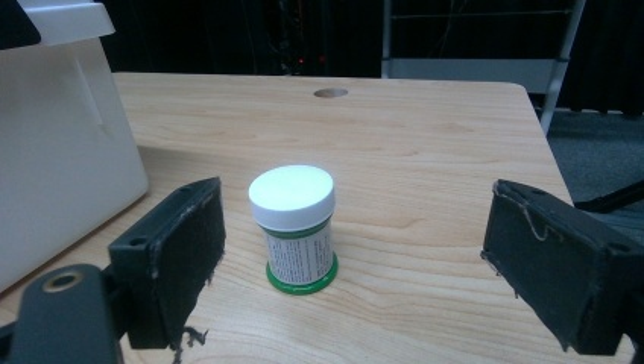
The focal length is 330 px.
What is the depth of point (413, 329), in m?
0.148
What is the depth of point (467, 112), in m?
0.373
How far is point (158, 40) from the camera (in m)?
2.038
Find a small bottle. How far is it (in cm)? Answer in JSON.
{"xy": [292, 196], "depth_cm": 15.0}
